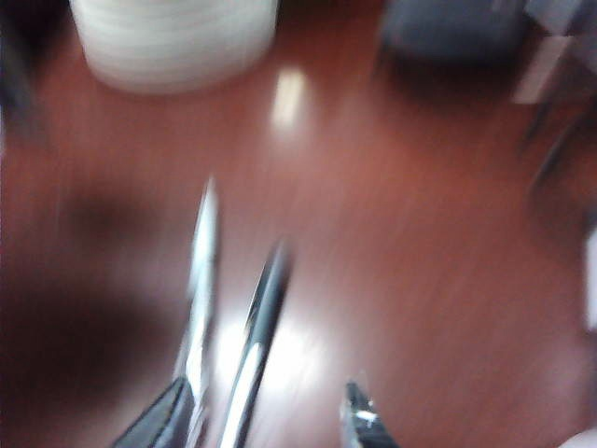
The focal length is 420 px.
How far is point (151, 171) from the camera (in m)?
0.289
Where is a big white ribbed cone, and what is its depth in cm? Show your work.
Location: (173, 38)
Edge pixels: (82, 47), (268, 47)
Size in pixels = 268 - 82 = 186 px
Real size: about 15.1 cm
Depth = focal length * real size / size in pixels = 420 * 15.1 / 186 = 34.1 cm
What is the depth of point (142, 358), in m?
0.220
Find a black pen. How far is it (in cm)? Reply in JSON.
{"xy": [266, 309], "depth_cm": 22.5}
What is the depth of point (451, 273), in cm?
23.2
